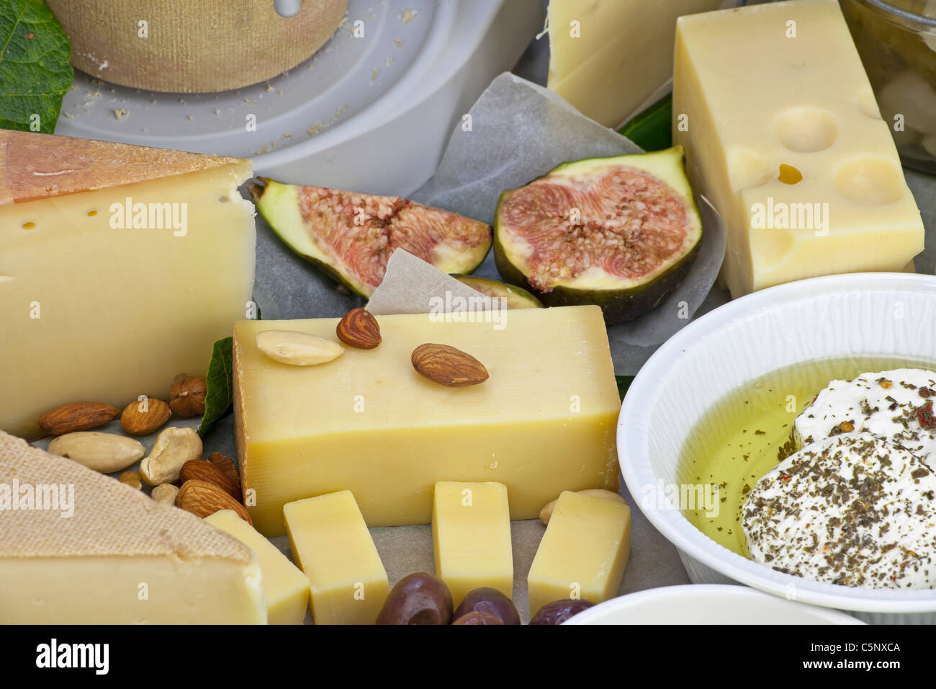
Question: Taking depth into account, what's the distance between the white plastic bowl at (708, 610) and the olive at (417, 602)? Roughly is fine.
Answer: 3 inches or so.

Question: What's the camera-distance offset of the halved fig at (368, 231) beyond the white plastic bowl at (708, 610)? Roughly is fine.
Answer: It's 5 inches deeper.

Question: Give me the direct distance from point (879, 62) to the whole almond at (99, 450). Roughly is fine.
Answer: Roughly 11 inches in a straight line.

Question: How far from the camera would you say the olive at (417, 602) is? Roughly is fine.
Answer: That's 16 inches.

